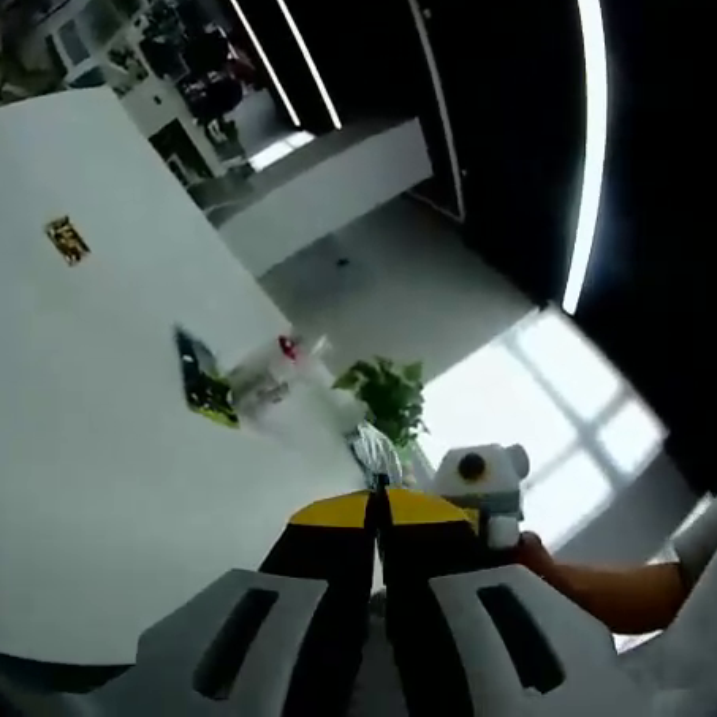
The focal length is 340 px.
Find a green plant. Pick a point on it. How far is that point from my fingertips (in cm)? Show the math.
Where the fingertips would meet: pixel (363, 466), depth ~ 12.4 cm
Green plant: pixel (390, 391), depth ~ 122.3 cm
Forward = object depth - fingertip depth = 122.3 - 12.4 = 109.9 cm
Right of the fingertips ~ 7.7 cm
Down from the fingertips ~ 14.8 cm
Distance = sqrt(forward**2 + right**2 + down**2) = sqrt(109.9**2 + 7.7**2 + 14.8**2) = 111.2 cm
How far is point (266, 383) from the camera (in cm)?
51.3
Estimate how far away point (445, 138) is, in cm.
273.2
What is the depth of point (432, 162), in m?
3.362
